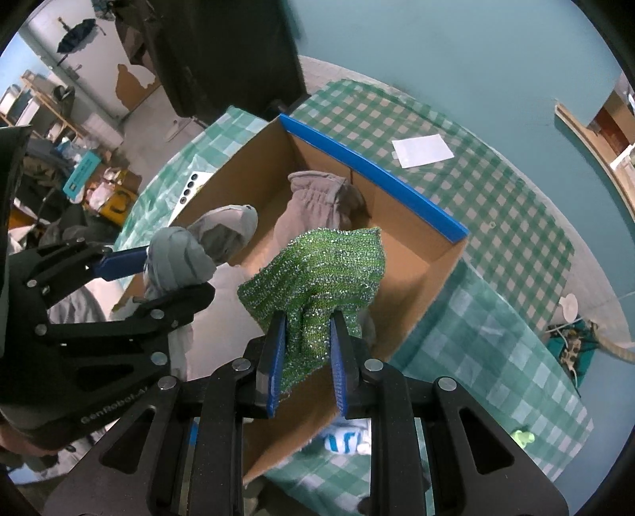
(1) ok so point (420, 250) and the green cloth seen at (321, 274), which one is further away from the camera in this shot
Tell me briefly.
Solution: The farther one is point (420, 250).
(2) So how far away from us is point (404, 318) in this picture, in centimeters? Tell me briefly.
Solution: The camera is 19.9 centimetres from point (404, 318).
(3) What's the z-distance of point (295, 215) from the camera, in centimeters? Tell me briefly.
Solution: I'd say 26.0 centimetres.
